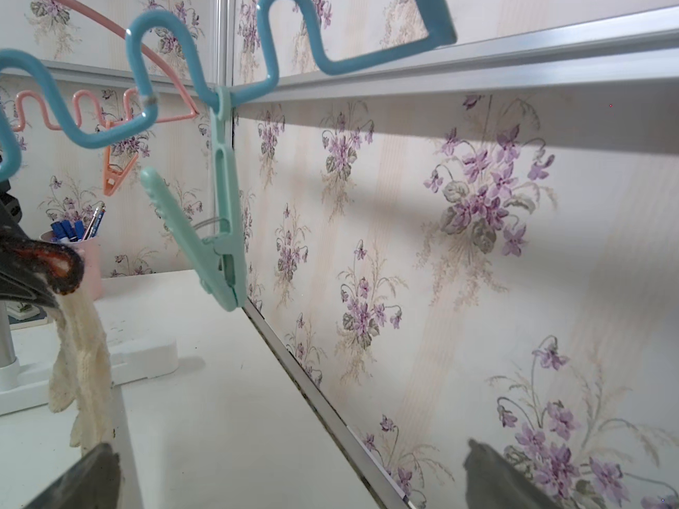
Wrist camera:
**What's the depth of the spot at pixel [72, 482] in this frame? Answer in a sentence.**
Along the camera's viewing axis, the spot at pixel [72, 482] is 0.070 m out.

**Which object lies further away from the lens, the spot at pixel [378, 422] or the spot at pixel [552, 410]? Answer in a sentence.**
Comparing the spot at pixel [552, 410] and the spot at pixel [378, 422], the more distant object is the spot at pixel [378, 422].

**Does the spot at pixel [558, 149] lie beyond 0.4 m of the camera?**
No.

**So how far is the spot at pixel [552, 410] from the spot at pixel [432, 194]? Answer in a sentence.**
The distance separating the spot at pixel [552, 410] and the spot at pixel [432, 194] is roughly 0.208 m.

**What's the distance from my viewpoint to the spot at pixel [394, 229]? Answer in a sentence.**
The spot at pixel [394, 229] lies at roughly 0.432 m from the camera.

